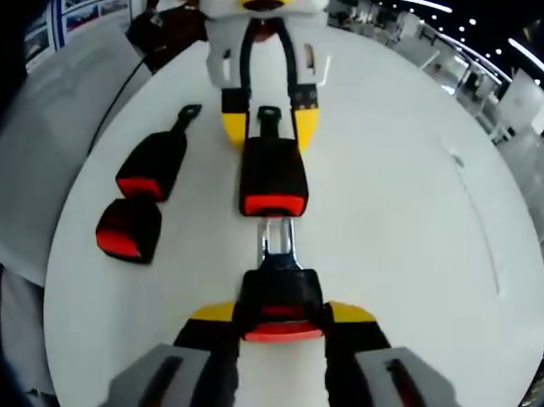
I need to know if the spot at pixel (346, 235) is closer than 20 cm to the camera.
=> yes
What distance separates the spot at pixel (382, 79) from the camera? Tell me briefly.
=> About 40.4 cm.
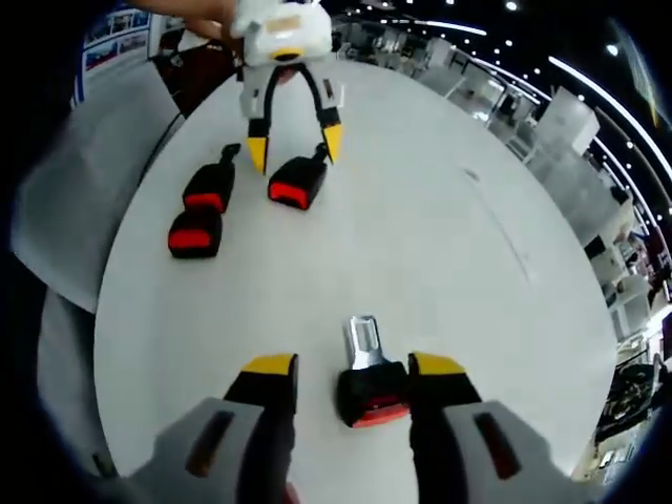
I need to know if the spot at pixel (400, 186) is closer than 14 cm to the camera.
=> no
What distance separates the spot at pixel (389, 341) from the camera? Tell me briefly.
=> About 17.9 cm.
